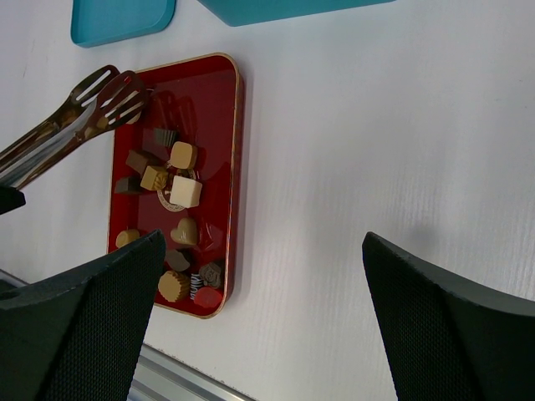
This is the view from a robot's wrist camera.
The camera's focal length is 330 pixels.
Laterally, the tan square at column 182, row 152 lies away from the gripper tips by 0.082 meters left.
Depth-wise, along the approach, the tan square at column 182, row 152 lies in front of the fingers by 0.157 meters.
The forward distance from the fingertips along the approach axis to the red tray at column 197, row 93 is 0.208 meters.
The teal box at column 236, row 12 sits 0.224 meters from the gripper's fingertips.
